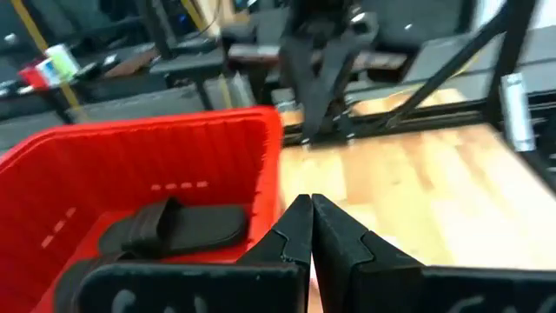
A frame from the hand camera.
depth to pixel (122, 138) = 479 millimeters
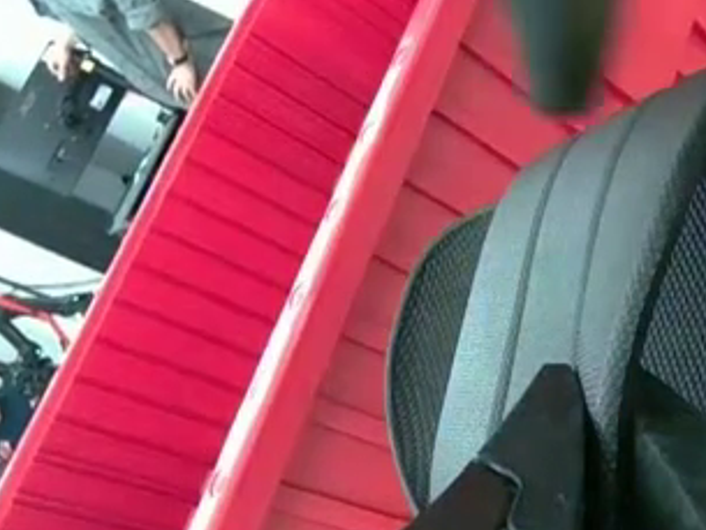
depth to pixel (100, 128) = 3655 millimeters
